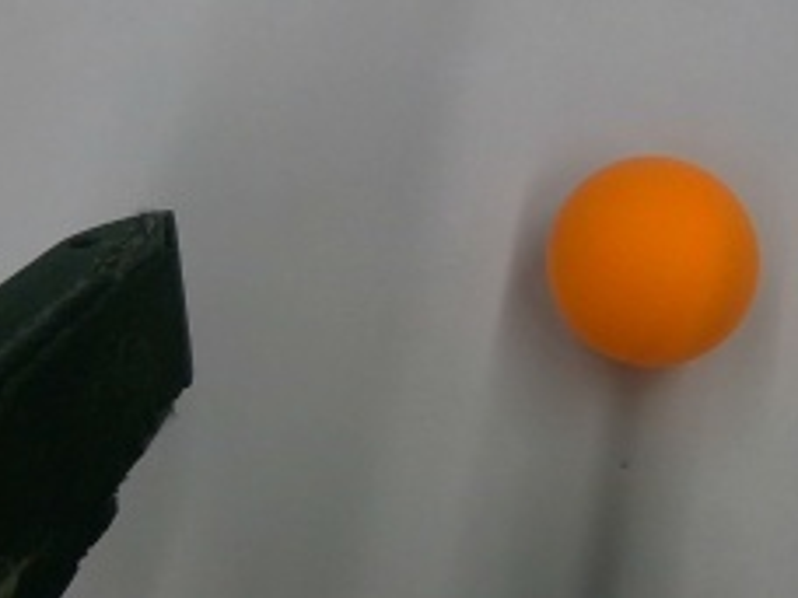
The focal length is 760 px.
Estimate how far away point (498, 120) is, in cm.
18.8
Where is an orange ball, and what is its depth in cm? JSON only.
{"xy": [652, 246], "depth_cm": 13.6}
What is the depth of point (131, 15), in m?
0.210
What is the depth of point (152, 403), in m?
0.077
